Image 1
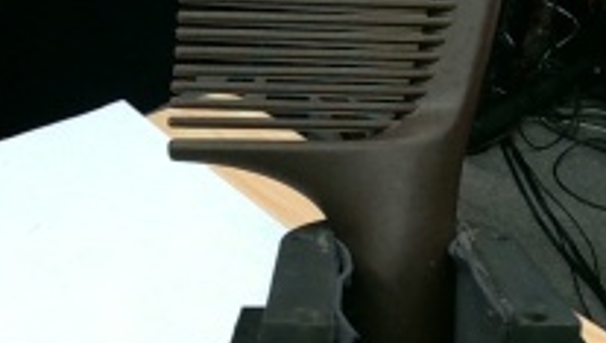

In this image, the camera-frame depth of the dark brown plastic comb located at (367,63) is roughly 98 mm.
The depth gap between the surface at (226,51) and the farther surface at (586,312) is 1112 mm.
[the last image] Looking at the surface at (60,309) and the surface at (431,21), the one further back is the surface at (60,309).
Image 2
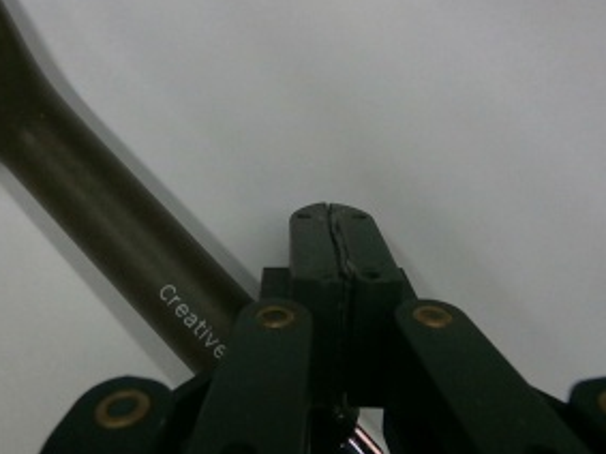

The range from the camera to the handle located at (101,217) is 102 mm.
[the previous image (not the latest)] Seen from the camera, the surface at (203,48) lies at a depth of 99 mm.
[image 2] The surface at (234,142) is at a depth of 117 mm.
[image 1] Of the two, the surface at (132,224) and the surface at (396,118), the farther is the surface at (132,224).
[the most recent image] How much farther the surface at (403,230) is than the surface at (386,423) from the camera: 43 mm.
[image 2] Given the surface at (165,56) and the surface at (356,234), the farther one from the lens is the surface at (165,56).
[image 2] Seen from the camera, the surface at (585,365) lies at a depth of 119 mm.
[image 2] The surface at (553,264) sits 123 mm from the camera.
